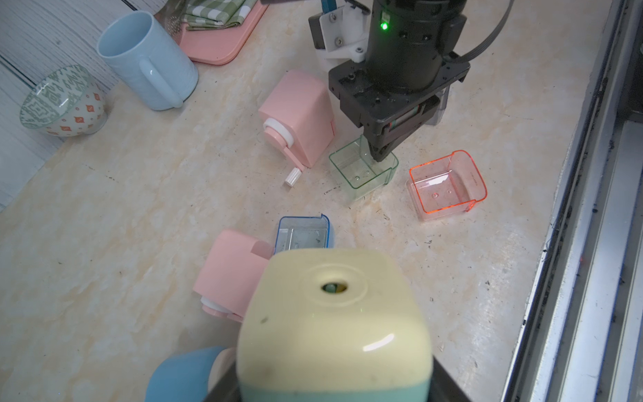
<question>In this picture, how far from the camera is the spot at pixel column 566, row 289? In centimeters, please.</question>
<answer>19.5 cm</answer>
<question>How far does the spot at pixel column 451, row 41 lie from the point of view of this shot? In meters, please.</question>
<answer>0.150 m</answer>
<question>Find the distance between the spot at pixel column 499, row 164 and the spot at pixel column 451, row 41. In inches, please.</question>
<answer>6.3 in</answer>
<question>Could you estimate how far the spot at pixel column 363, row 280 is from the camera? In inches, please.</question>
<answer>2.7 in</answer>
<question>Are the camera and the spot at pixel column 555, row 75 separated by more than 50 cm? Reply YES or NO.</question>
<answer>NO</answer>
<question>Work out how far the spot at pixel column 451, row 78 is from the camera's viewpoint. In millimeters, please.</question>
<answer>178 mm</answer>
